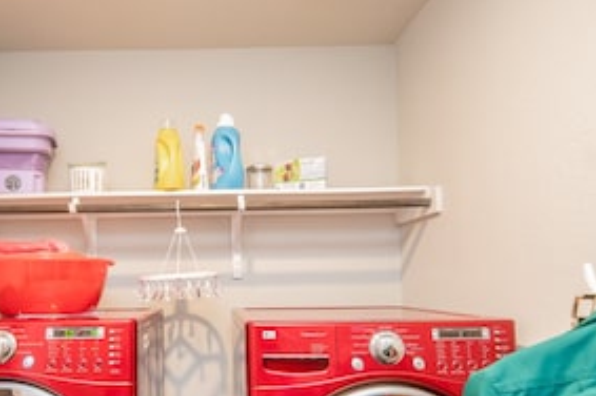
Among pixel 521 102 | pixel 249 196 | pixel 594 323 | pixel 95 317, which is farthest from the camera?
pixel 249 196

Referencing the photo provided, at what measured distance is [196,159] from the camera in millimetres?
2120

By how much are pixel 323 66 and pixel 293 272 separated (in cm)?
98

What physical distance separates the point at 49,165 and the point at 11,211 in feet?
0.95

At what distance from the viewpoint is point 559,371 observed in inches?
35.8

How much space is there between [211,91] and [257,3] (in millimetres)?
472

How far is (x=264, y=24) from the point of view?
235 cm

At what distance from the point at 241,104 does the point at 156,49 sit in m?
0.47

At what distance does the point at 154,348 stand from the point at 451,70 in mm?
1520

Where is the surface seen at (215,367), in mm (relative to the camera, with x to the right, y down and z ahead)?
(-383, 779, 2264)

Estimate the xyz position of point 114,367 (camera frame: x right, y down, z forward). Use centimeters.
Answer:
(-51, 46, 131)

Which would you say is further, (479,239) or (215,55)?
(215,55)

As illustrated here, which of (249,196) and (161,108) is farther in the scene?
(161,108)

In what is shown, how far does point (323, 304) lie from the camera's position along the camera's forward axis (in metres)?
2.42

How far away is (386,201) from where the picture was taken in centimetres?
222

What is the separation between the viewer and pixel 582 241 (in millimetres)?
1444

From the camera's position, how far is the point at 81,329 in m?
1.32

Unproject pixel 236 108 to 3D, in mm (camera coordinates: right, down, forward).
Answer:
(-311, -405, 2498)

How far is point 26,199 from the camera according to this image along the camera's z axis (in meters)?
1.85

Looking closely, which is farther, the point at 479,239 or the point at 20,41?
the point at 20,41

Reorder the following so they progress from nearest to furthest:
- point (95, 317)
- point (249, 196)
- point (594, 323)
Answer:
point (594, 323)
point (95, 317)
point (249, 196)

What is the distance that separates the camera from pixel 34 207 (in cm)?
200

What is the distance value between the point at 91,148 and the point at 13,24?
595 mm
